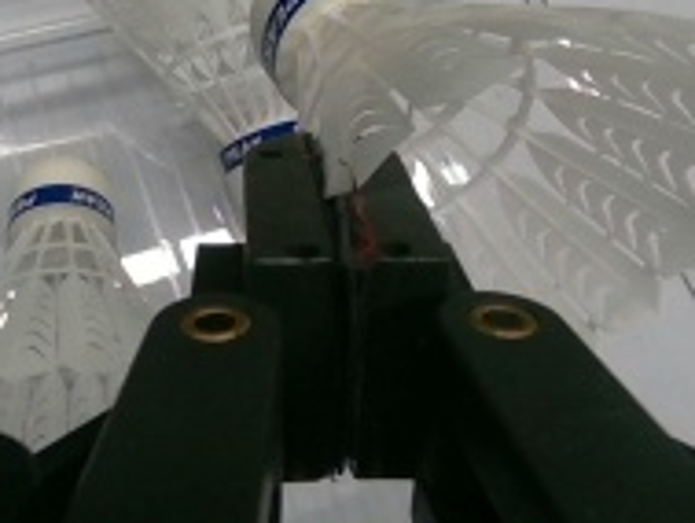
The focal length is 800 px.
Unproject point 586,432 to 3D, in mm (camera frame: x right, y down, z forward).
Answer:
(19, 14, 66)

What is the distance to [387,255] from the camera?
86 mm

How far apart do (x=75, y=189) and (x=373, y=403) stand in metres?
0.121

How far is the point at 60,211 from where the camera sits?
0.585ft

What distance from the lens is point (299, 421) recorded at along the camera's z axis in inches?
3.44

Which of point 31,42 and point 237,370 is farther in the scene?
point 31,42

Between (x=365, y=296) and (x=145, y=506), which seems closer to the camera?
(x=145, y=506)

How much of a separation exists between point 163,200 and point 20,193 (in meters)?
0.045

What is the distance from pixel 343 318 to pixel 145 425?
1.19 inches

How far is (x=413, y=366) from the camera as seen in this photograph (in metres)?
0.086

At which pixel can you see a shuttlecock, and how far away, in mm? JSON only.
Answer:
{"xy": [49, 307], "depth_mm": 158}

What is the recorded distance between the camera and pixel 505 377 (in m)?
0.072

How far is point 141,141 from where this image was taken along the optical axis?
22.4cm

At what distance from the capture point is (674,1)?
285mm

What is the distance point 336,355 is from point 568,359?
25mm

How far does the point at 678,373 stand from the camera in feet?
0.761

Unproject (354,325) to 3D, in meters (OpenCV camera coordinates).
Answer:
(0.001, 0.007, 0.087)

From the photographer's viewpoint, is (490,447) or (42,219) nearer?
(490,447)
